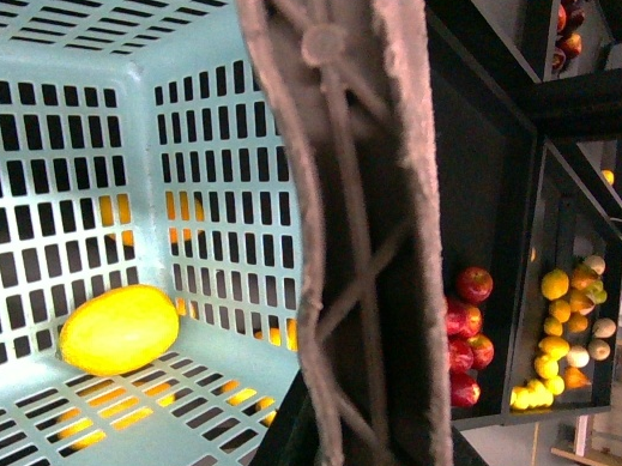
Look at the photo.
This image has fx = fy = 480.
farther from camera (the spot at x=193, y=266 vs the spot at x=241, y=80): the spot at x=193, y=266
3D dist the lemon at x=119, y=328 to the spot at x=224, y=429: 0.099 m
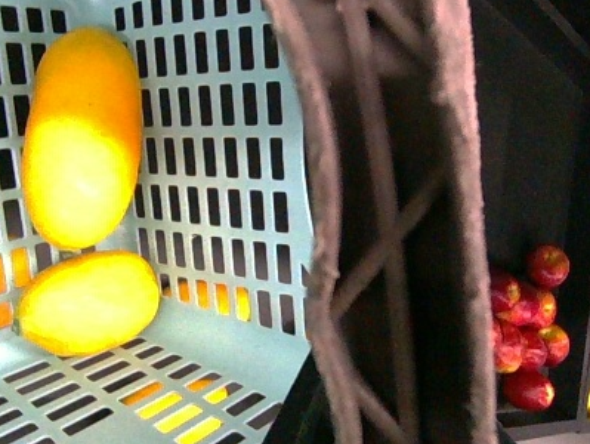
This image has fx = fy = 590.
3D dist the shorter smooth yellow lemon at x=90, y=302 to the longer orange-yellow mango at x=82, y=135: 0.086 m
